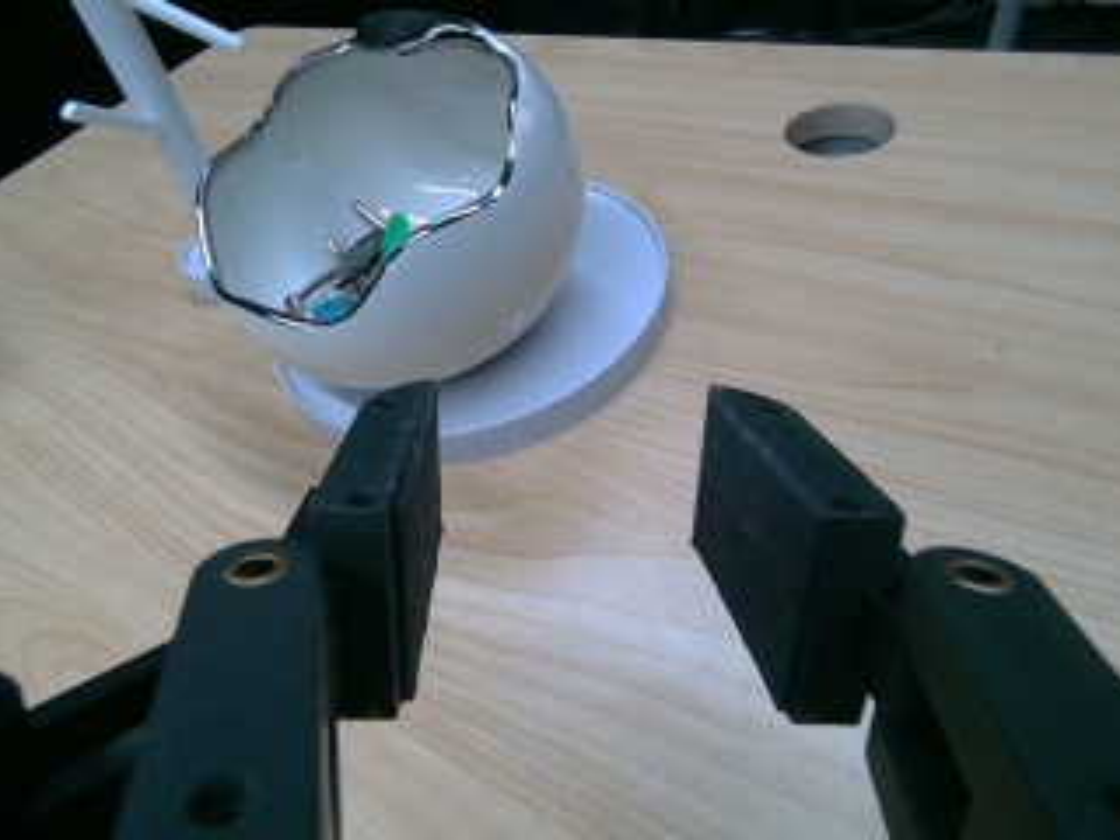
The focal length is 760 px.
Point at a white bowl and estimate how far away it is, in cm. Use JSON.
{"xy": [411, 134], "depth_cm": 30.8}
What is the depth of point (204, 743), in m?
0.051
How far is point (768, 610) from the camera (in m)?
0.084
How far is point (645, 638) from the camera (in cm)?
21.5
